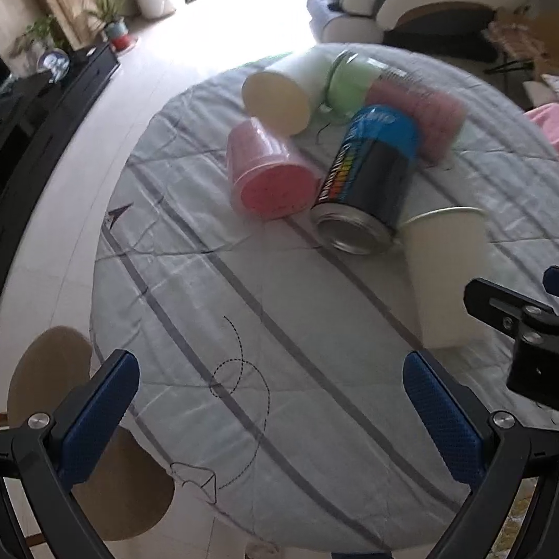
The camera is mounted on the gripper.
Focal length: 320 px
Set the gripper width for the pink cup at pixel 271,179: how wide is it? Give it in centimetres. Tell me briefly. Roughly 8.4cm.
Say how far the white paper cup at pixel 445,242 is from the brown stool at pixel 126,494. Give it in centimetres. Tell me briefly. Estimated: 57.4cm.
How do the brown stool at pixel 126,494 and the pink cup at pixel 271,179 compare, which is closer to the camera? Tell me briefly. Closer: the pink cup
